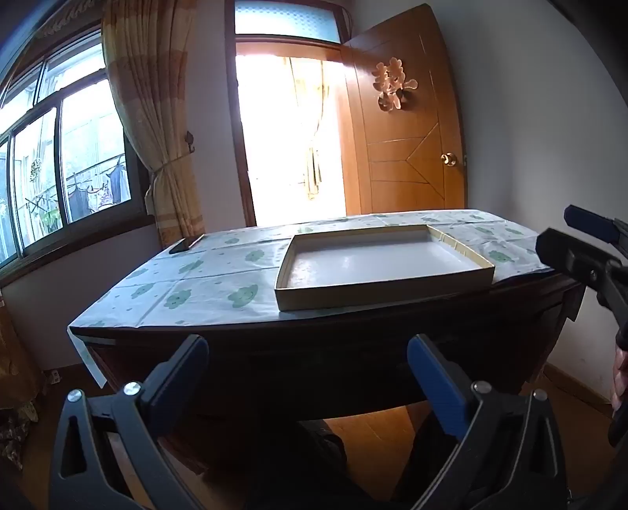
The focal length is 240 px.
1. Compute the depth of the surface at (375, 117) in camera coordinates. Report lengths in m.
About 1.077 m
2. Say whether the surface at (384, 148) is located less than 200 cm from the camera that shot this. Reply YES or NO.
YES
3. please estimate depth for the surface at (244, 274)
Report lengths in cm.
About 36.0 cm
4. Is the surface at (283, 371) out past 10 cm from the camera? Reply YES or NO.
YES
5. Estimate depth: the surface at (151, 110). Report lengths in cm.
About 75.0 cm
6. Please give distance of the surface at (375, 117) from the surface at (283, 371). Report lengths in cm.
About 130.8 cm
